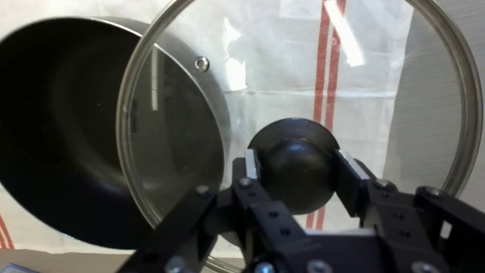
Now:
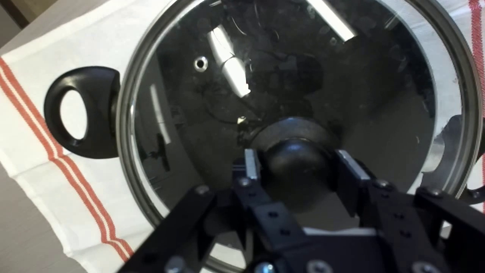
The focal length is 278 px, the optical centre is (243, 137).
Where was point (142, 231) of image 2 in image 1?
[0, 189]
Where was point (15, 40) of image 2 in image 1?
out of view
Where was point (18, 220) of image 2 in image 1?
out of view
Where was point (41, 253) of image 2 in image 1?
out of view
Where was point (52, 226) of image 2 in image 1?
out of view
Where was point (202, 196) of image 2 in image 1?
on the gripper
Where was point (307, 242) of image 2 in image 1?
on the gripper
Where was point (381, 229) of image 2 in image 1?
on the gripper
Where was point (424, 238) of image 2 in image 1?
on the gripper
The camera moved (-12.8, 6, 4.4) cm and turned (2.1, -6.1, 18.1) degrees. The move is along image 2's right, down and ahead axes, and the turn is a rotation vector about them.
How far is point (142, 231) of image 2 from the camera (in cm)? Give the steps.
In image 1: (0, 189)
Lens distortion: small
Without the rotation = (0, 189) rotated by (-2.1, 6.1, -18.1) degrees = (72, 259)
Disparity in x = 72 - 142 = -70 px
Pixels from centre = 72 - 243 = -171 px
Depth = (focal length * move right - pixels from centre * move ahead) / disparity = (278 * (-12.8) - (-171) * 4.4) / (-70) = (-3558.4 - (-752.4)) / (-70) = -2806 / (-70) = 40.1 cm
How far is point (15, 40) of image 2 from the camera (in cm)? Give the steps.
In image 1: out of view, so can't triangulate
Estimated depth ≈ 30.7 cm
